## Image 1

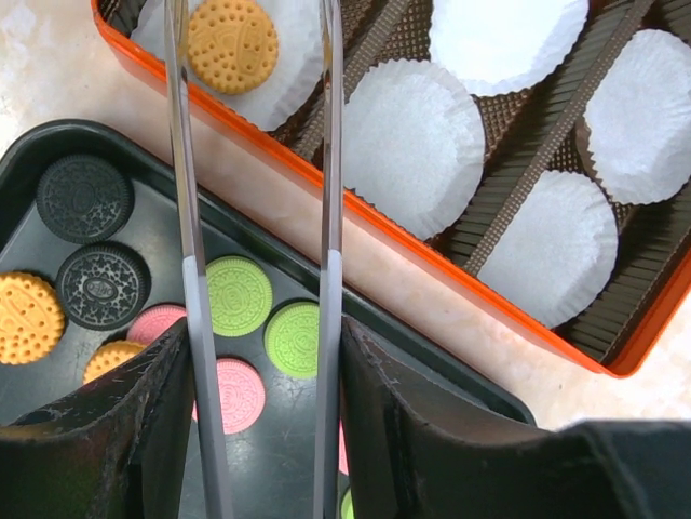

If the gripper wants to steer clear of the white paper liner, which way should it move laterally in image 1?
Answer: left
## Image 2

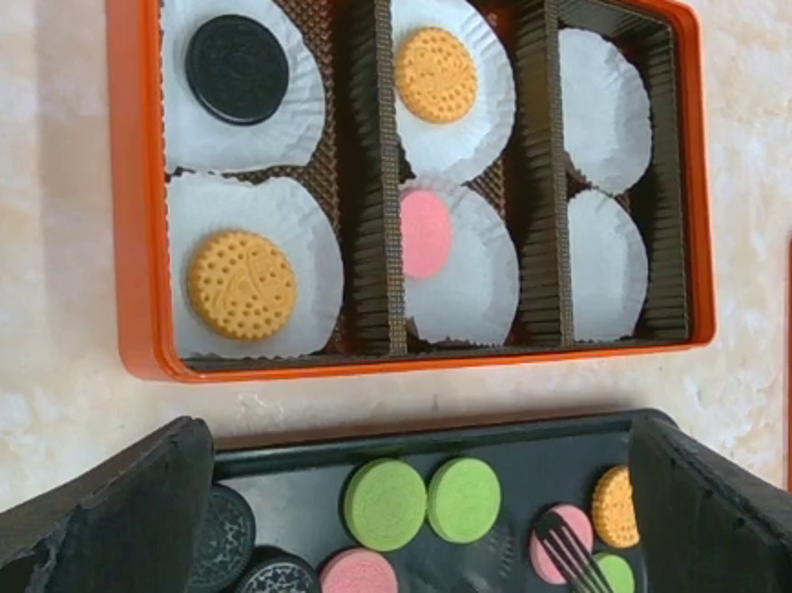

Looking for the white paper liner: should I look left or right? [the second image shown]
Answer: left
